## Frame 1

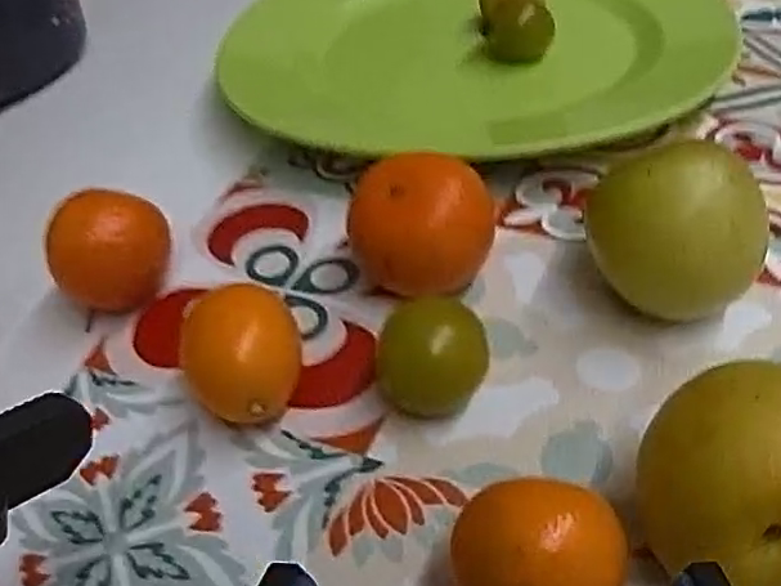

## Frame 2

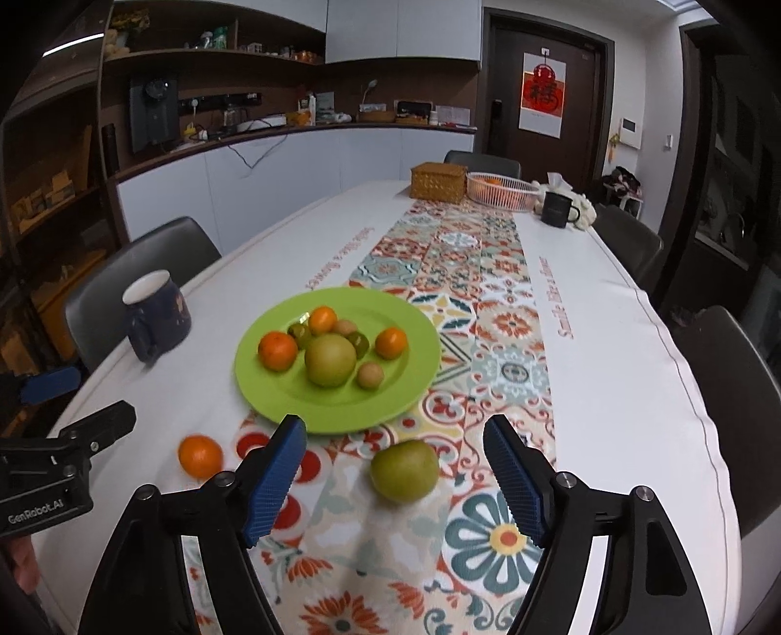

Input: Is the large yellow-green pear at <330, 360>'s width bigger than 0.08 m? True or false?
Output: false
